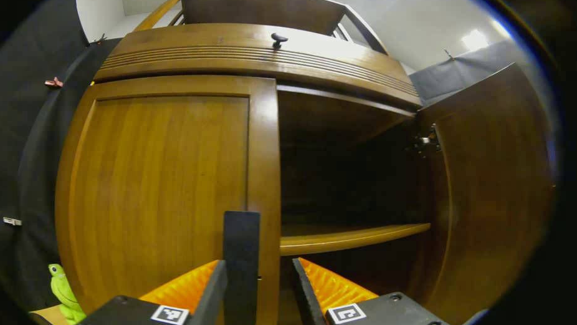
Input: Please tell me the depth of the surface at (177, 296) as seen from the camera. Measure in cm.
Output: About 7.3cm
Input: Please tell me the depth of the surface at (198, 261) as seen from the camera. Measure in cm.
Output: About 16.3cm
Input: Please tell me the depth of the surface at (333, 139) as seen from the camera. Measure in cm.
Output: About 48.0cm
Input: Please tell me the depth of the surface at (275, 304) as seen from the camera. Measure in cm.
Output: About 16.3cm
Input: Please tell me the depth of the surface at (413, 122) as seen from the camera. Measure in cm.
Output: About 33.5cm
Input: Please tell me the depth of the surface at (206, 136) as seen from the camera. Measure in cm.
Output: About 20.0cm
